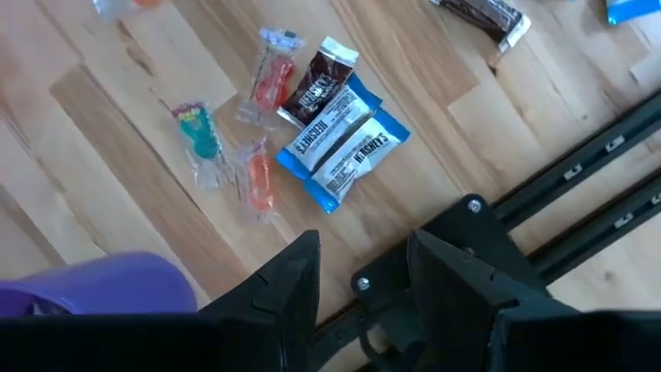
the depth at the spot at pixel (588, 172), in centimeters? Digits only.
26.0
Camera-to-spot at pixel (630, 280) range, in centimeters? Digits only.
28.2
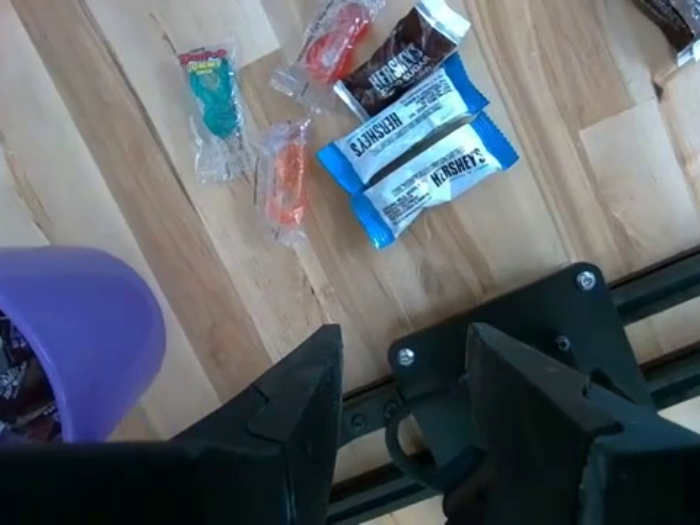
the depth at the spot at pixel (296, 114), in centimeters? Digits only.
27.2
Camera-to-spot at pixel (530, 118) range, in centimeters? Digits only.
26.2
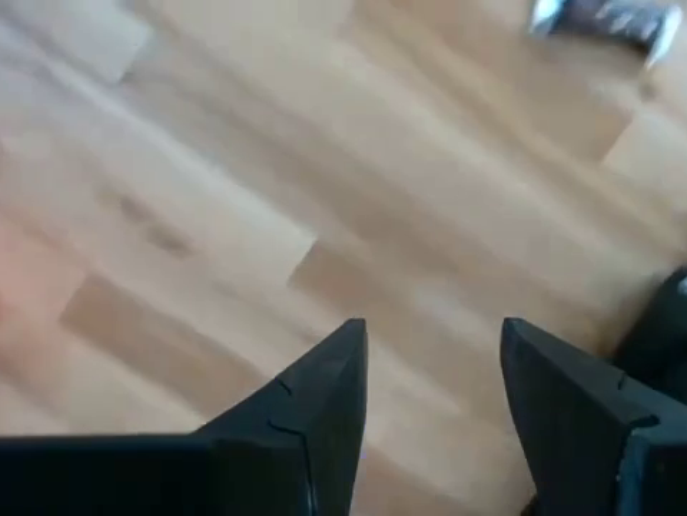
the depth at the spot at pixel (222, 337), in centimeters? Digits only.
29.1
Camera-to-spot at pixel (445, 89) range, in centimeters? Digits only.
26.4
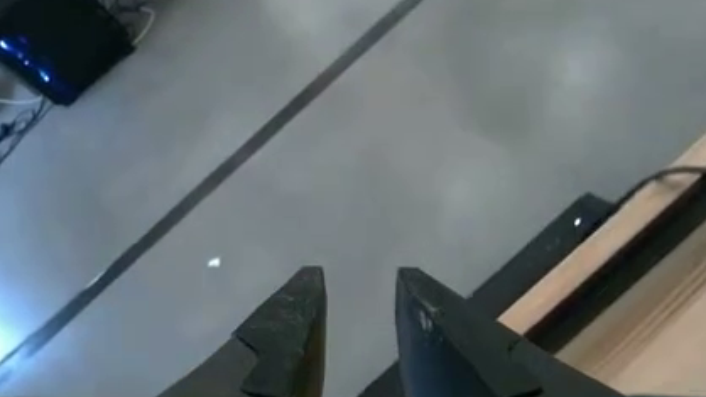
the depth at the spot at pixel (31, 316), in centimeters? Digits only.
197.5
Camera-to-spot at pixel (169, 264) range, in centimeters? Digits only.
181.2
